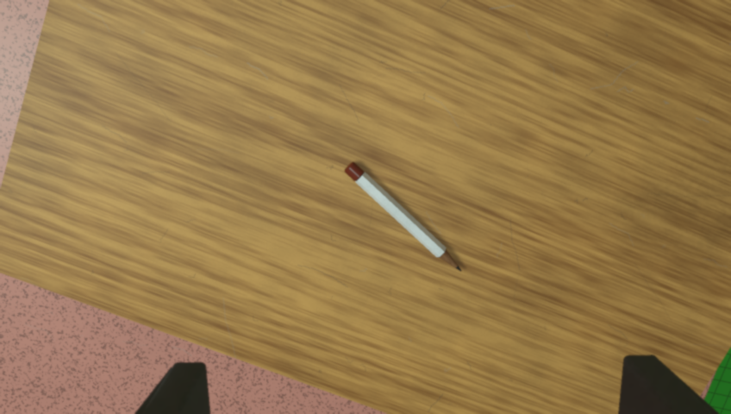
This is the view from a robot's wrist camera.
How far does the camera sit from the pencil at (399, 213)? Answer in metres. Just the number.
0.397
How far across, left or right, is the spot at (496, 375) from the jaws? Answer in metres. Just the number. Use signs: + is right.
+0.084
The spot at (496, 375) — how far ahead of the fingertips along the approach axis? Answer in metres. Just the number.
0.258
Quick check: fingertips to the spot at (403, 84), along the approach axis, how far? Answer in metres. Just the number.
0.257
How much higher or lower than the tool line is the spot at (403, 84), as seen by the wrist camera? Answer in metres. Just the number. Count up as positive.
+0.068
